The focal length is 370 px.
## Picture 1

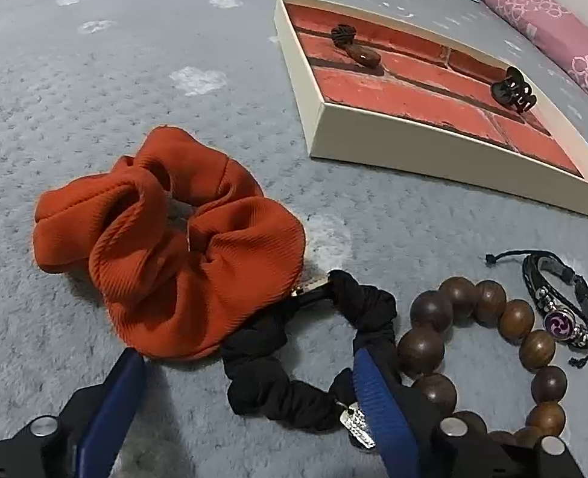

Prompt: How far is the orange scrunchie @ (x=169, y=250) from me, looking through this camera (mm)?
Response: 112 mm.

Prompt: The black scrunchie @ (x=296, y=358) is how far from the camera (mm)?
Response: 131 mm.

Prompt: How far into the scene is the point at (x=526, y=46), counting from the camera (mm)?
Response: 833 mm.

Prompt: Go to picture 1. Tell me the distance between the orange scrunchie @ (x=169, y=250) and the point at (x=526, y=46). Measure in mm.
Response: 1182 mm.

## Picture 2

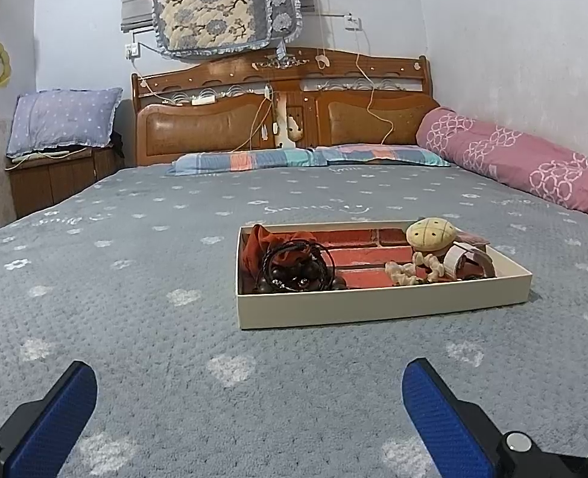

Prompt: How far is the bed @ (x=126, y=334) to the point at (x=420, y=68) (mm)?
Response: 2320 mm.

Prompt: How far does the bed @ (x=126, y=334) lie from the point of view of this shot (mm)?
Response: 321 mm.

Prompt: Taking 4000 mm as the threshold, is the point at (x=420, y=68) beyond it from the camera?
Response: Nope.

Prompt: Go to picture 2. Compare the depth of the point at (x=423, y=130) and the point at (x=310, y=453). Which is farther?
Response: The point at (x=423, y=130).

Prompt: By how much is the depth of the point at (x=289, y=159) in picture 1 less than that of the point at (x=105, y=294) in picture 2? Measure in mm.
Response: 201 mm.

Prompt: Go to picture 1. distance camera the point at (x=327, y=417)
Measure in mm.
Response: 107 mm.

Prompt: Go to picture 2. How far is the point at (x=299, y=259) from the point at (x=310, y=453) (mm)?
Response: 235 mm.

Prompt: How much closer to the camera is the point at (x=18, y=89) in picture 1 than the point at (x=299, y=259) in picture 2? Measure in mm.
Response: 212 mm.

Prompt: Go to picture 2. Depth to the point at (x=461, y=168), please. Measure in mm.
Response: 1635 mm.

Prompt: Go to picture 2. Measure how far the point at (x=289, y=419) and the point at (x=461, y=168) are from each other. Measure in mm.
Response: 1685 mm.

